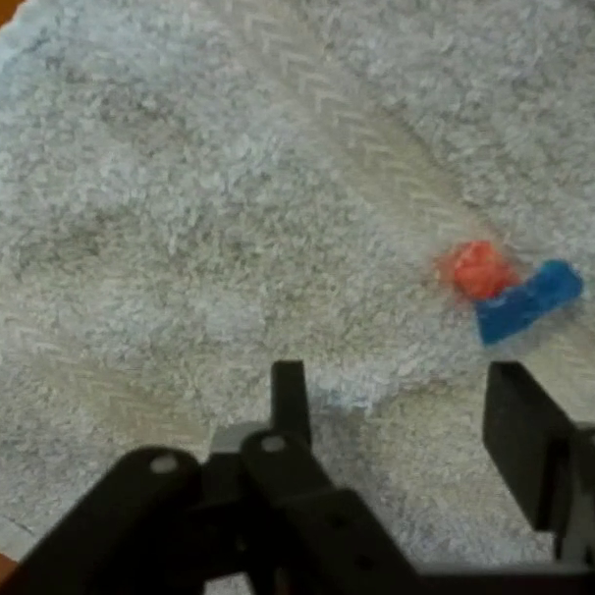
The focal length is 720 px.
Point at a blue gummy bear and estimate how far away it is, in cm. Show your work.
Position in the image: (508, 313)
Edge pixels: (477, 329), (576, 272)
Size in the image = √((576 − 477)² + (329 − 272)²) = 114 px
Physical size ≈ 2.8 cm
Depth = focal length × physical size / size in the image = 720 × 2.8 / 114 = 17.7 cm
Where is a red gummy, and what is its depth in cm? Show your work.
Position in the image: (473, 267)
Edge pixels: (458, 245), (493, 298)
Size in the image = √((493 − 458)² + (298 − 245)²) = 64 px
Physical size ≈ 1.7 cm
Depth = focal length × physical size / size in the image = 720 × 1.7 / 64 = 19.1 cm
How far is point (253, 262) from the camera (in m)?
0.18
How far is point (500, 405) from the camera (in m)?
0.16
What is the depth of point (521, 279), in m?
0.19
